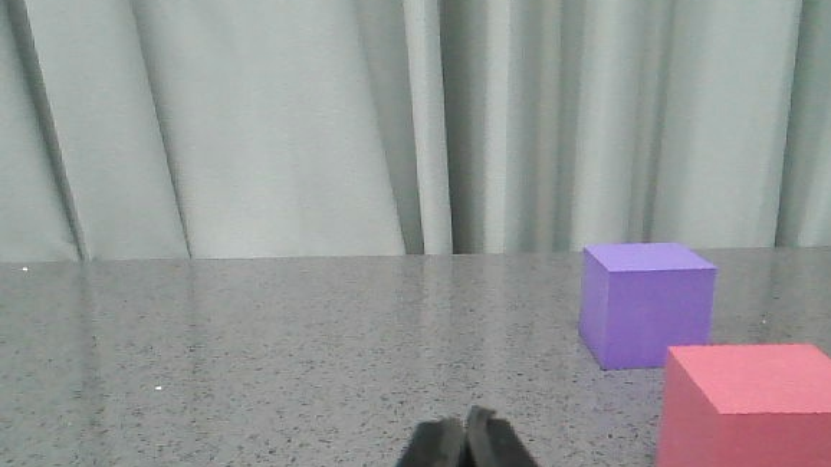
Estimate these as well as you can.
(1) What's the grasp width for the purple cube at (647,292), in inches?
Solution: 3.1 inches
